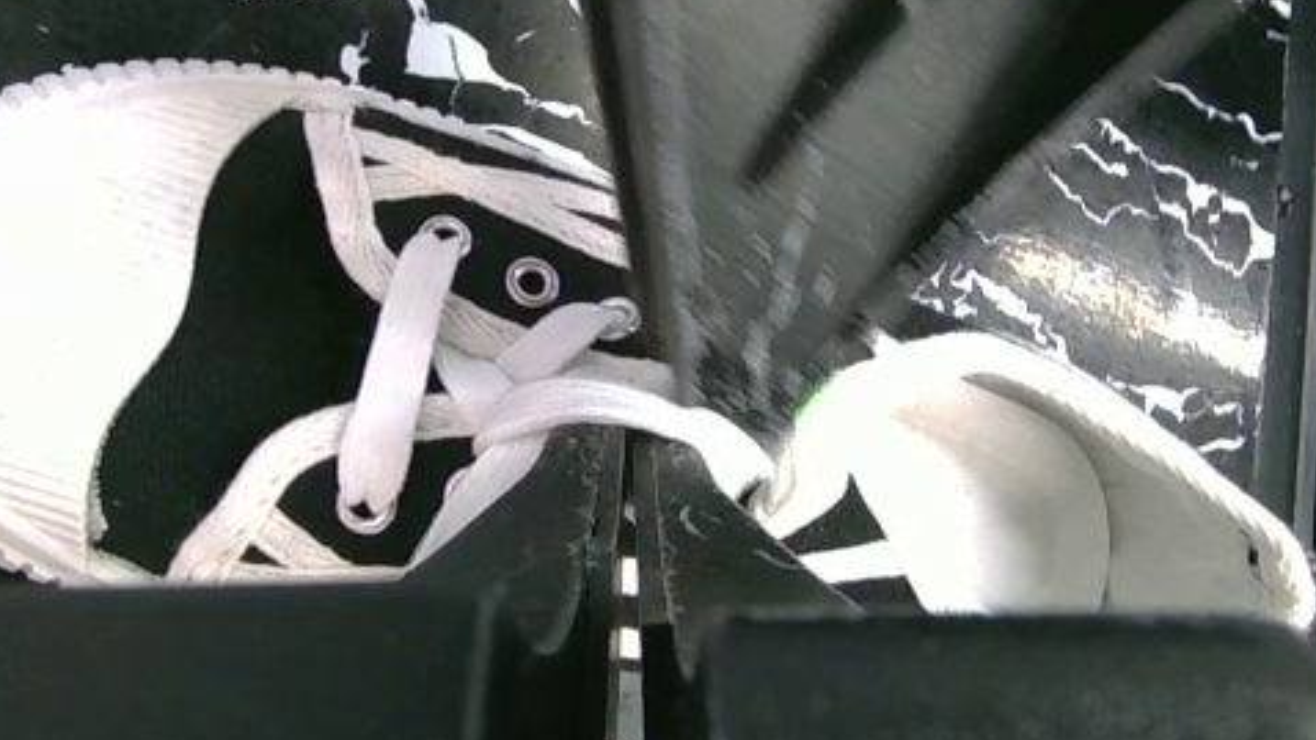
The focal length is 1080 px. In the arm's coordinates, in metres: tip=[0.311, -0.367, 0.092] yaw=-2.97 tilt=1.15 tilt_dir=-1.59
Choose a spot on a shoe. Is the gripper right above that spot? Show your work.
Shoe: pixel (136, 320)
Where the gripper would land: (637, 422)
Offset right in the image ≈ -0.066 m
Offset up in the image ≈ 0.015 m
Image right, in the arm's axes = (cos(yaw), sin(yaw)) = (cos(-2.97), sin(-2.97)) = (-0.985, -0.171)
Image up, in the arm's axes = (-sin(yaw), cos(yaw)) = (0.171, -0.985)
Move = offset right × image right + offset up × image up = -0.066 × (-0.985, -0.171) + 0.015 × (0.171, -0.985) = (0.068, -0.003) m
Goal = tip + move = (0.311, -0.367) + (0.068, -0.003) = (0.379, -0.370) m
Length of the move = √(0.068² + (-0.003)²) = 0.068 m
Lined up (within 0.02 m)? 0.068 ≥ 0.02, so no
